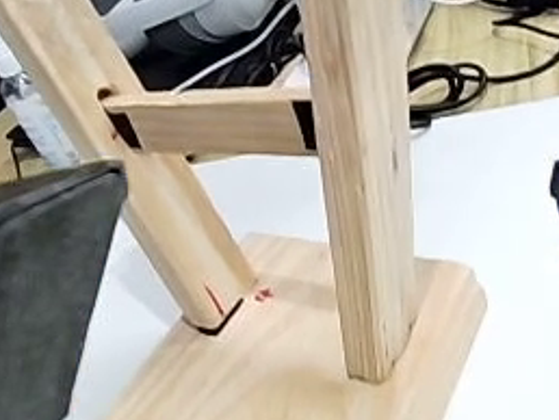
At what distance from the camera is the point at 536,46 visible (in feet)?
1.594

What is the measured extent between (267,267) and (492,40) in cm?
29.7

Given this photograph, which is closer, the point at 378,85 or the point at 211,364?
the point at 378,85

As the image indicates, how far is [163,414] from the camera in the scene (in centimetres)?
30.8

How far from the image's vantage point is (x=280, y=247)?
364 millimetres

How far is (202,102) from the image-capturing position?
0.831ft

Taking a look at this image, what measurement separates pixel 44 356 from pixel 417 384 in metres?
0.210

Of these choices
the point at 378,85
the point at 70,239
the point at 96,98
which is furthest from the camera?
the point at 96,98

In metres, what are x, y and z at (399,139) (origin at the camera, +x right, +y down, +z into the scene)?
(0.041, -0.024, 0.222)

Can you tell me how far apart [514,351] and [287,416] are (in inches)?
3.97

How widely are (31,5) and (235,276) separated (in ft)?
0.512

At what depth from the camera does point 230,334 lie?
328 mm

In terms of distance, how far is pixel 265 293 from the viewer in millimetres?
340

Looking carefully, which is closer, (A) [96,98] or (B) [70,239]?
(B) [70,239]

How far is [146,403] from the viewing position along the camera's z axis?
31.7 cm

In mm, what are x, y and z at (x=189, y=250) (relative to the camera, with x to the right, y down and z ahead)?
(-42, 18, 318)

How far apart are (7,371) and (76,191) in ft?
0.079

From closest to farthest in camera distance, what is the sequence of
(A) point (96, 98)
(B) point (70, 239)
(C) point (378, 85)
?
(B) point (70, 239) < (C) point (378, 85) < (A) point (96, 98)

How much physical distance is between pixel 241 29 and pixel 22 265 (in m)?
0.579

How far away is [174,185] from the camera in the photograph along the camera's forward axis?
30.8 cm

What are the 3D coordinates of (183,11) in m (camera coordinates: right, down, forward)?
(-0.091, -0.187, 0.611)

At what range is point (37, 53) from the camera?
273 mm
